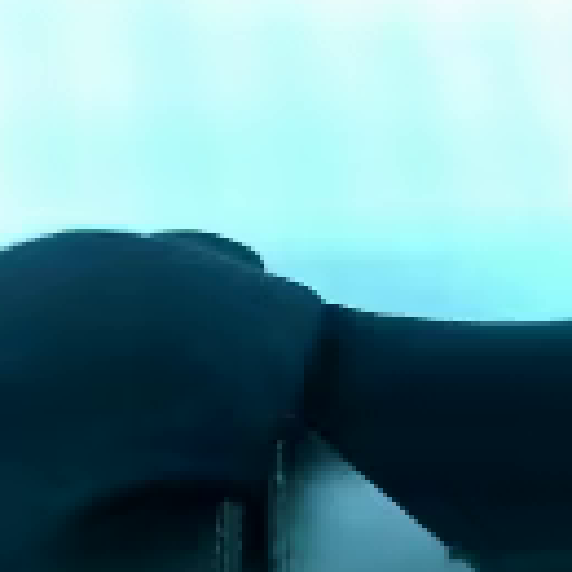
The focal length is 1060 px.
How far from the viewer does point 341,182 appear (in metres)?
0.59

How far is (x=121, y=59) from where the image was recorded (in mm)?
561

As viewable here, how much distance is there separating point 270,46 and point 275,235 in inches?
4.50

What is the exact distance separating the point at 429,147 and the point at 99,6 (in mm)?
202

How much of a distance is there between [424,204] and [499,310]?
0.07 m

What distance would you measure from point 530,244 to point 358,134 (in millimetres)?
121

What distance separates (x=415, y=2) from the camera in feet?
2.11

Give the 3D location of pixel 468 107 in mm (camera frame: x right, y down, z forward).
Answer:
(109, -107, 635)

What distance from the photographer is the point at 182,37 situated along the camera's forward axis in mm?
579

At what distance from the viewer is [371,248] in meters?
0.58

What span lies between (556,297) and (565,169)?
84 mm

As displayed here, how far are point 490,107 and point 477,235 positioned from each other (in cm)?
8.5

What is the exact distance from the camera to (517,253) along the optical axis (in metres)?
0.62

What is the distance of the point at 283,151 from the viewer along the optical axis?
22.83 inches

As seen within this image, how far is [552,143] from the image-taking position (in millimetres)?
651

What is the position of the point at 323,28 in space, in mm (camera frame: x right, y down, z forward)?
(22, -150, 614)

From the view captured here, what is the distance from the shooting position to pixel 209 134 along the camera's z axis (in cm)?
56.6

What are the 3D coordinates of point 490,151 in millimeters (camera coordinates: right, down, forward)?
(122, -80, 632)
